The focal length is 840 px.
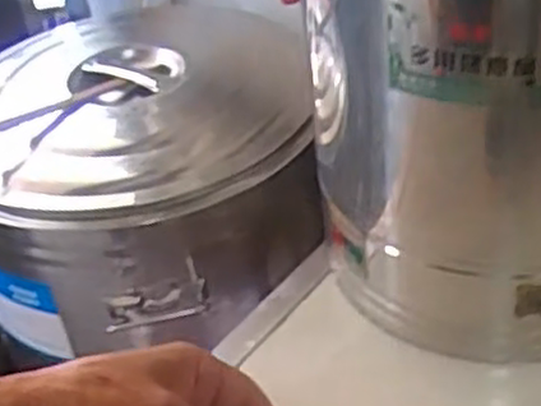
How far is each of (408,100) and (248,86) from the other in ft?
1.293

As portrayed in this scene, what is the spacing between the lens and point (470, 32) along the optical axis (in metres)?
0.481

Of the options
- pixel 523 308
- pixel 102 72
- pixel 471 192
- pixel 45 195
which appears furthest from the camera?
pixel 102 72

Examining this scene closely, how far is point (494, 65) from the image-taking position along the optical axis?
0.497m

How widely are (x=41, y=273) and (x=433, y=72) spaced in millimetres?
449

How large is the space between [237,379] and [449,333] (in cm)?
26.0

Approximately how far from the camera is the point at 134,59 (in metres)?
0.888

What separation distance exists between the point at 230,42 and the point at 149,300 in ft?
0.990

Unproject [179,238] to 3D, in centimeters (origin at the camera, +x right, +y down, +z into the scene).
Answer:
(-8.6, 3.3, 83.5)

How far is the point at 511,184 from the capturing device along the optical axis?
0.713m

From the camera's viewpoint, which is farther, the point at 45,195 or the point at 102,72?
the point at 102,72

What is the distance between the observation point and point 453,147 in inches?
21.78

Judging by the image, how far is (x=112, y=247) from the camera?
31.90 inches

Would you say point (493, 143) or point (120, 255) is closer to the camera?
point (493, 143)

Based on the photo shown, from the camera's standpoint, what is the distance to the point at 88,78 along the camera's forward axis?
870 mm

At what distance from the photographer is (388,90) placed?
21.30 inches

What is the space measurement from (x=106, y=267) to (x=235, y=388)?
1.204 feet

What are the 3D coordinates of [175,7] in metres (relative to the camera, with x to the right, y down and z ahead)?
(-0.112, -0.232, 1.010)

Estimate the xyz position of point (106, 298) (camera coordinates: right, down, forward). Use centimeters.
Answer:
(-14.9, 8.6, 81.1)

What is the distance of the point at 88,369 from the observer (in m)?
0.423

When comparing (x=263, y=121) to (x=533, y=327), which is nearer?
(x=533, y=327)

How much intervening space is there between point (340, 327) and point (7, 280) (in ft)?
1.047

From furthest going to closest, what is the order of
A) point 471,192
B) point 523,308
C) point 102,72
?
point 102,72
point 523,308
point 471,192
